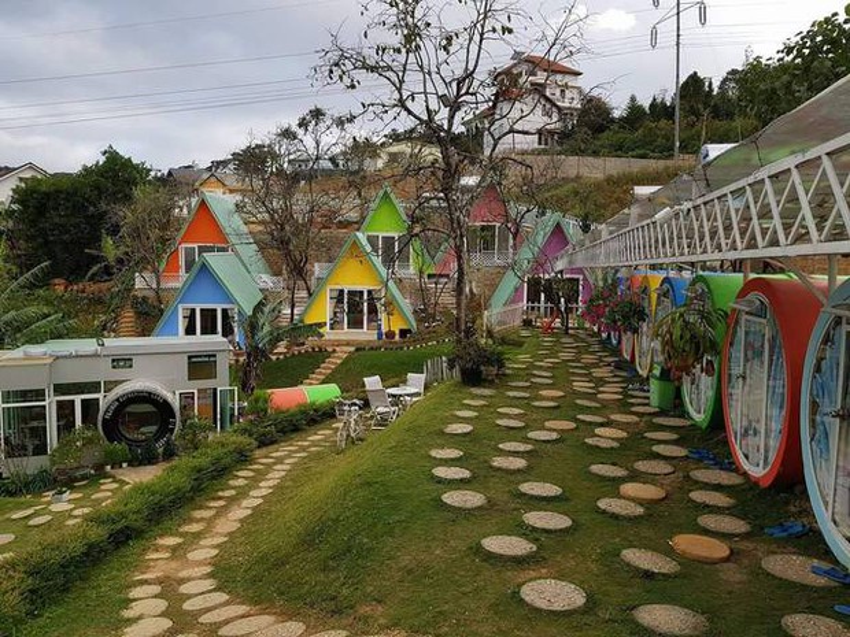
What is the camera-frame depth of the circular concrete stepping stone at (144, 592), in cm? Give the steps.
Edge pixels: (128, 594), (161, 589)
Physical size across the line of sight ≈ 37.9 cm
Size in pixels = √((161 − 128)² + (594 − 589)²) = 33 px
Focal length ≈ 630 px
Distance from the camera = focal length × physical size / size in pixels = 630 × 37.9 / 33 = 723.5 cm
